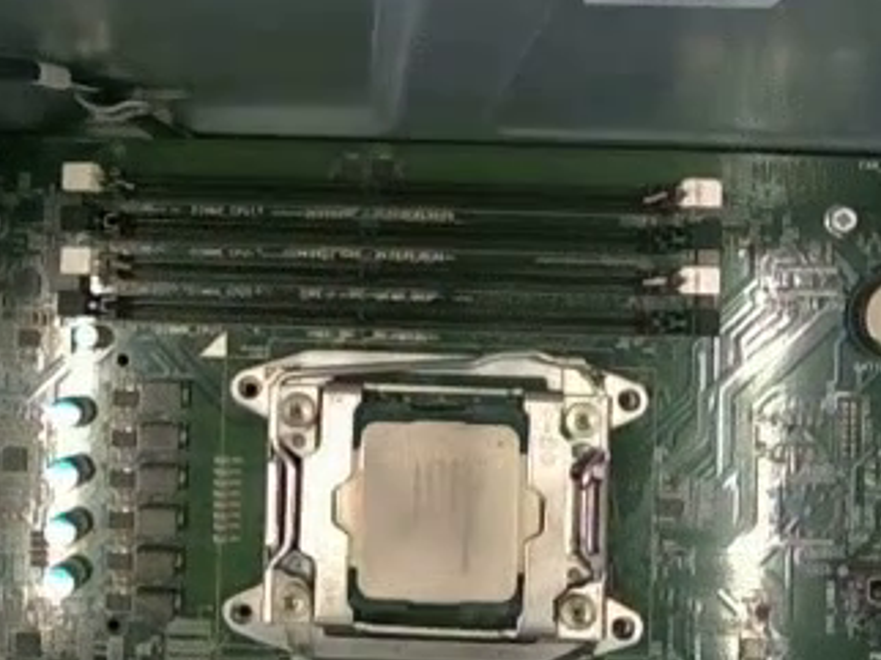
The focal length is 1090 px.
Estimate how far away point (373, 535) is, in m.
0.26
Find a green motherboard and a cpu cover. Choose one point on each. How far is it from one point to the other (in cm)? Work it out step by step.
Green motherboard: at (789, 455), depth: about 26.8 cm
Cpu cover: at (436, 395), depth: about 26.9 cm
Difference in the image plane: about 8.9 cm
Depth difference = 26.9 - 26.8 = 0.1 cm
Total distance = sqrt(difference in the image plane^2 + depth difference^2) = sqrt(8.9^2 + 0.1^2) = 8.9 cm
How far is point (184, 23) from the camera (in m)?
0.19
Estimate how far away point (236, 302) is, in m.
0.27
